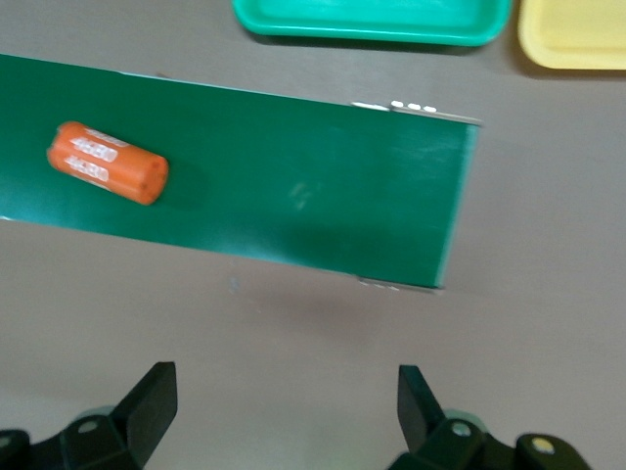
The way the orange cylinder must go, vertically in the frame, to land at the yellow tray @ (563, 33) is up.
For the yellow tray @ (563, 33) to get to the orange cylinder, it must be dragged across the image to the left.
